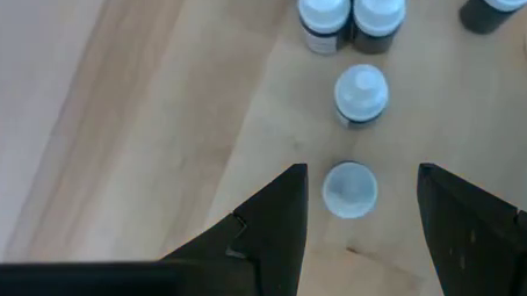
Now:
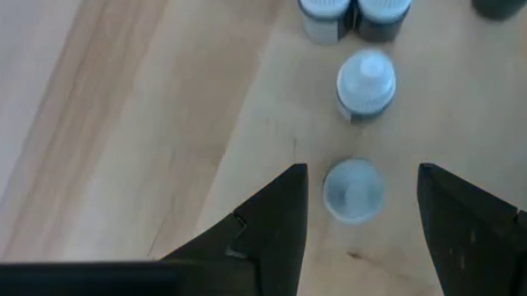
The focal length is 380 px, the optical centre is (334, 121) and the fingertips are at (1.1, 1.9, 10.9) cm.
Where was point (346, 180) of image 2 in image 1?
[344, 180]
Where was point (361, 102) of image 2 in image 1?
[357, 110]
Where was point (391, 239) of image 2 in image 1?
[386, 234]
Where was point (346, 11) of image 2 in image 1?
[344, 26]
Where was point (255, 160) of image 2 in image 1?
[260, 162]
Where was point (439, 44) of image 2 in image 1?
[429, 56]
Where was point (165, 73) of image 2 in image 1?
[176, 82]
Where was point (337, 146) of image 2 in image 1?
[335, 149]
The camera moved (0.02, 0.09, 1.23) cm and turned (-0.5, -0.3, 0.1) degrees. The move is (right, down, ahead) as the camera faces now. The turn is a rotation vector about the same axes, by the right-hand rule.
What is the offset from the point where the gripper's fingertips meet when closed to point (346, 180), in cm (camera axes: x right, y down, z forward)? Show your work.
In image 1: (344, 180)
Lens distortion: small
Corrected for the turn = (344, 180) rotated by (0.5, 0.3, -0.1) degrees = (346, 177)
Shift in y = 177 - 180 = -3 px, too small to triangulate
Depth by eye: about 12.3 cm
Right of the camera = (x - centre x) * depth / focal length = (346 - 334) * 12.3 / 380 = 0.4 cm
Down from the camera = (y - centre y) * depth / focal length = (180 - 121) * 12.3 / 380 = 1.9 cm
From the fingertips = (right, down, depth) - fingertips = (0.4, 1.9, 12.3) - (1.1, 1.9, 10.9) = (-0.7, 0.0, 1.4) cm
Between the fingers? maybe
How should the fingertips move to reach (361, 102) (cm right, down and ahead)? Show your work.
In image 1: (357, 110)
Lens distortion: small
Corrected for the turn = (357, 110) rotated by (0.5, 0.3, -0.1) degrees = (359, 107)
Shift in y = 107 - 102 = 5 px, too small to triangulate
Depth by eye: about 11.0 cm
Right of the camera = (x - centre x) * depth / focal length = (361 - 334) * 11.0 / 380 = 0.8 cm
Down from the camera = (y - centre y) * depth / focal length = (102 - 121) * 11.0 / 380 = -0.6 cm
From the fingertips = (right, down, depth) - fingertips = (0.8, -0.6, 11.0) - (1.1, 1.9, 10.9) = (-0.3, -2.5, 0.1) cm
Between the fingers? no
